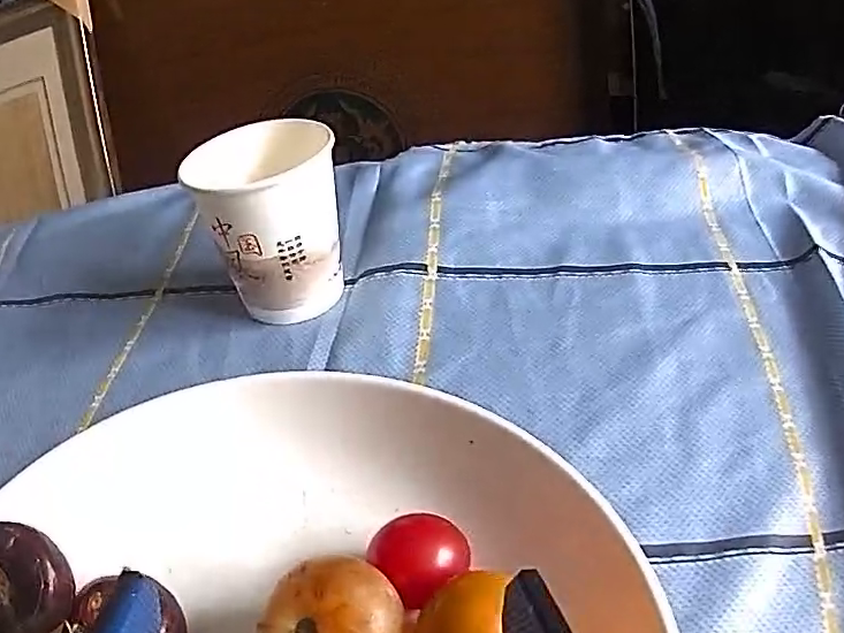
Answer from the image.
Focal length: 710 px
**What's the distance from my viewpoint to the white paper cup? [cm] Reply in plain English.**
The depth at the white paper cup is 30.5 cm.

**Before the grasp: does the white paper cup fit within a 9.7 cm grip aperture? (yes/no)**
Yes.

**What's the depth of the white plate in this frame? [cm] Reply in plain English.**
From where the picture was taken, the white plate is about 26.5 cm away.

